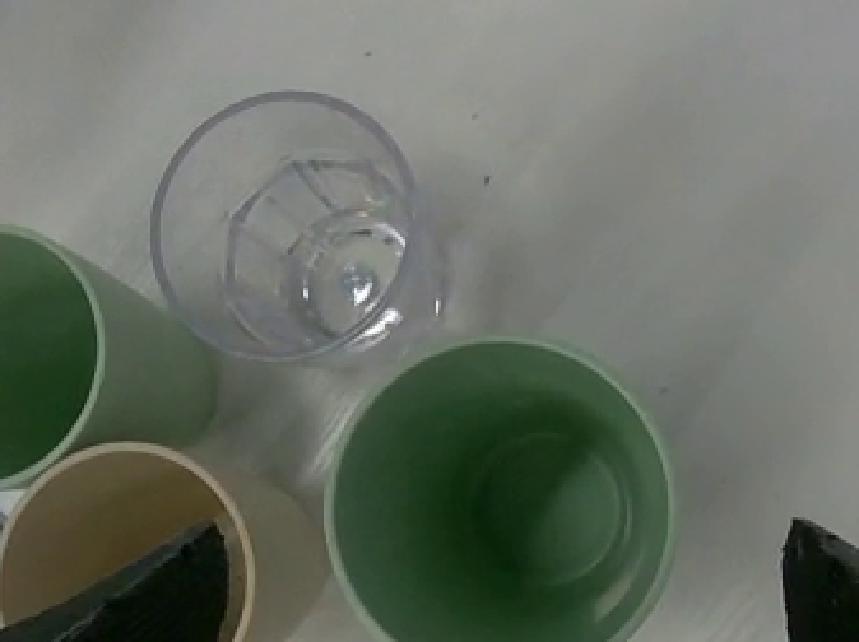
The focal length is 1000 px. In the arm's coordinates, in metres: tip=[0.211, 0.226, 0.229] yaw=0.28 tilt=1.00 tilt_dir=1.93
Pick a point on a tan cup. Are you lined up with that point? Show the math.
Tan cup: at (113, 503)
Spot straight below the gripper: (578, 540)
Offset right in the image: about -0.141 m
Offset up in the image: about 0.012 m
Image right, in the arm's axes = (cos(yaw), sin(yaw)) = (cos(0.28), sin(0.28)) = (0.961, 0.276)
Image up, in the arm's axes = (-sin(yaw), cos(yaw)) = (-0.276, 0.961)
Move = offset right * image right + offset up * image up = -0.141 * (0.961, 0.276) + 0.012 * (-0.276, 0.961) = (-0.139, -0.027) m
New position = tip + move = (0.211, 0.226) + (-0.139, -0.027) = (0.072, 0.199) m
Distance to move = sqrt((-0.139)^2 + (-0.027)^2) = 0.142 m
Lined up (within 0.02 m)? 0.142 >= 0.02, so no
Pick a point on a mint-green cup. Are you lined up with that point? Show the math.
Mint-green cup: at (498, 503)
Spot straight below the gripper: (578, 540)
Offset right in the image: about -0.028 m
Offset up in the image: about 0.013 m
Image right, in the arm's axes = (cos(yaw), sin(yaw)) = (cos(0.28), sin(0.28)) = (0.961, 0.276)
Image up, in the arm's axes = (-sin(yaw), cos(yaw)) = (-0.276, 0.961)
Move = offset right * image right + offset up * image up = -0.028 * (0.961, 0.276) + 0.013 * (-0.276, 0.961) = (-0.030, 0.005) m
New position = tip + move = (0.211, 0.226) + (-0.030, 0.005) = (0.181, 0.231) m
Distance to move = sqrt((-0.030)^2 + 0.005^2) = 0.030 m
Lined up (within 0.02 m)? 0.030 >= 0.02, so no
